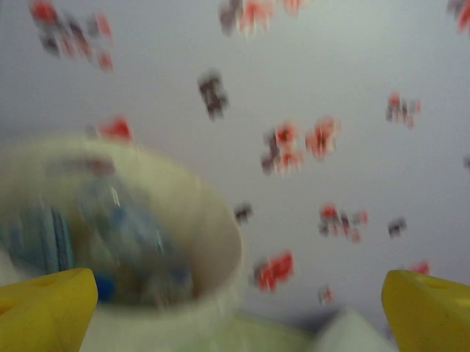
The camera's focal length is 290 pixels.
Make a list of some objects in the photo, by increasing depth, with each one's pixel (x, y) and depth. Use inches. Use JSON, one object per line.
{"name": "blue bottle cap", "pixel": [105, 284], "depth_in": 12.8}
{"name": "white object", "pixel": [197, 218], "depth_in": 16.3}
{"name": "white object", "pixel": [349, 331], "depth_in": 24.5}

